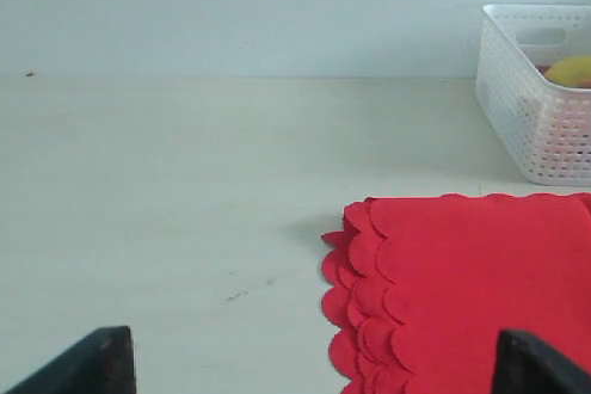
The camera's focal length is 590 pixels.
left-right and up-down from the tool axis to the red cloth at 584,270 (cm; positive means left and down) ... (-16.6, 9.0)
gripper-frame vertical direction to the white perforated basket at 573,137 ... down
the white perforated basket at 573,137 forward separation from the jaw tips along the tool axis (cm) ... 32.8
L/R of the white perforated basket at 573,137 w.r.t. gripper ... right
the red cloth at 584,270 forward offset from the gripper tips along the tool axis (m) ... 0.230
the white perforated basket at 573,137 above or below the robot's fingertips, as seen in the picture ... above
